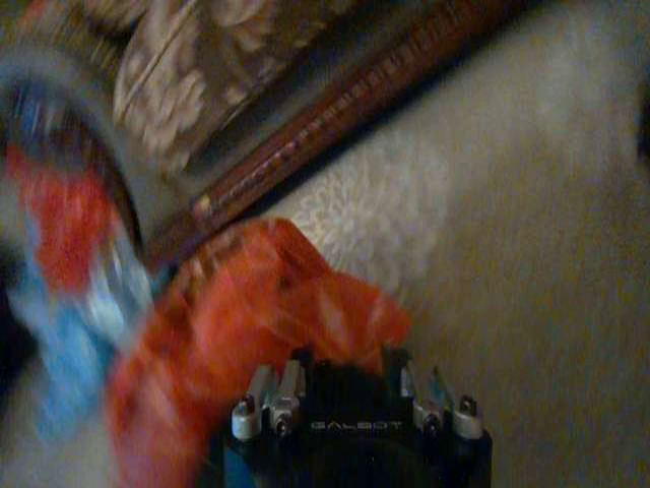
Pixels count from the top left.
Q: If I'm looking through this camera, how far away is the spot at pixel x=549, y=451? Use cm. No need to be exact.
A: roughly 34 cm
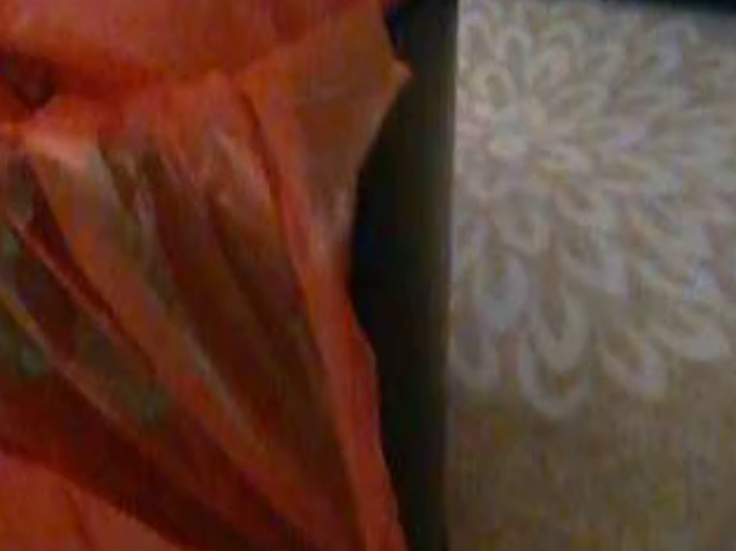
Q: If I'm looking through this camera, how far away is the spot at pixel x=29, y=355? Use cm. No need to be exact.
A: roughly 17 cm
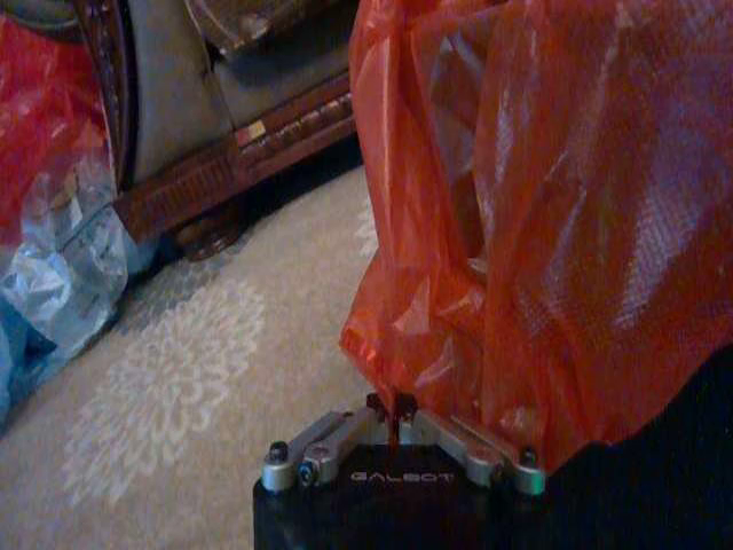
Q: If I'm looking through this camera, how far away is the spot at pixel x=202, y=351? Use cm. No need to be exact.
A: roughly 58 cm
